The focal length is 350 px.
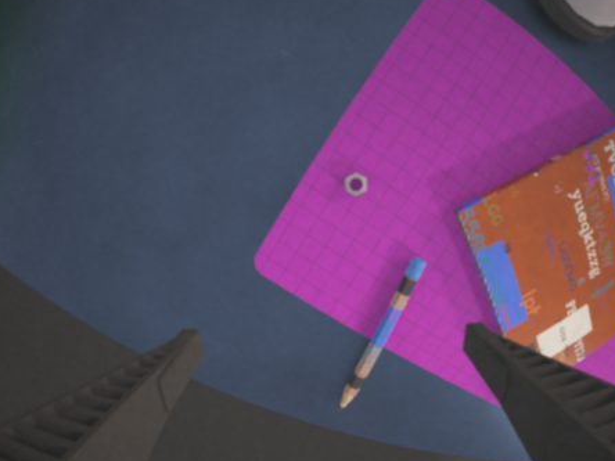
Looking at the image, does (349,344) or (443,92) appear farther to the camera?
(349,344)

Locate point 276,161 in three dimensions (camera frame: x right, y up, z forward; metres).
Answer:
(-0.021, 0.045, 0.226)

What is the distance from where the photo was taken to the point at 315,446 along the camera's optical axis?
1172mm

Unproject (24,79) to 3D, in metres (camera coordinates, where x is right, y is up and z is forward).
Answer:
(-0.268, 0.137, 0.235)

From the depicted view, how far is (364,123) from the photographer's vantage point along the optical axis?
0.711 ft

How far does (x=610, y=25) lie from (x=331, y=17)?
0.214 meters

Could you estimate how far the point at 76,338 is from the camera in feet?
3.951

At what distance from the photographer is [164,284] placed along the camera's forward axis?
0.249 m

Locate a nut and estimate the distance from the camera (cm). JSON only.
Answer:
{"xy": [363, 187], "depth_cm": 21.7}

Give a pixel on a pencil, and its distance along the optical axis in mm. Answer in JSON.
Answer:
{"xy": [384, 330], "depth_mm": 228}

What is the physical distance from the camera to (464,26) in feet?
0.650

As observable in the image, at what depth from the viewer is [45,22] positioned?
0.738 feet

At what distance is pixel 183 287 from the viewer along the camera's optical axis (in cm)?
24.7

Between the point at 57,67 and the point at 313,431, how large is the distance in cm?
129.7

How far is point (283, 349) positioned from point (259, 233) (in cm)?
8.7

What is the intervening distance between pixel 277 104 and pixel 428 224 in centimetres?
12.7

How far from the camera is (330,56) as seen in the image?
0.694ft

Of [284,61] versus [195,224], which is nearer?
[284,61]

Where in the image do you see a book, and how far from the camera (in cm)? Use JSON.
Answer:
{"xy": [587, 236], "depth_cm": 19.8}
